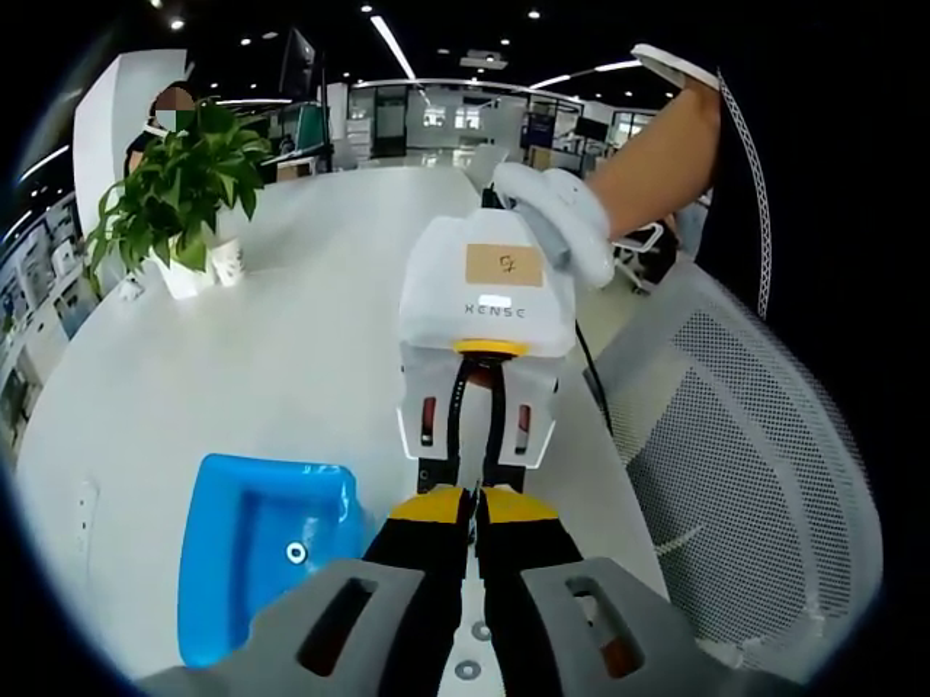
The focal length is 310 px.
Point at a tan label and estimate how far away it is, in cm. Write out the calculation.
Location: (504, 265)
Endpoints: (466, 263), (540, 266)
Span in the image = √((540 - 466)² + (266 - 263)²) = 74 px
True span ≈ 2.5 cm
Depth = focal length × true span / span in the image = 310 × 2.5 / 74 = 10.5 cm
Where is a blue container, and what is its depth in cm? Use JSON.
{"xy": [269, 522], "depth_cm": 16.5}
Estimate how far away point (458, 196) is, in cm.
84.9
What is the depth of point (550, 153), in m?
4.06
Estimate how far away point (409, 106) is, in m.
4.34
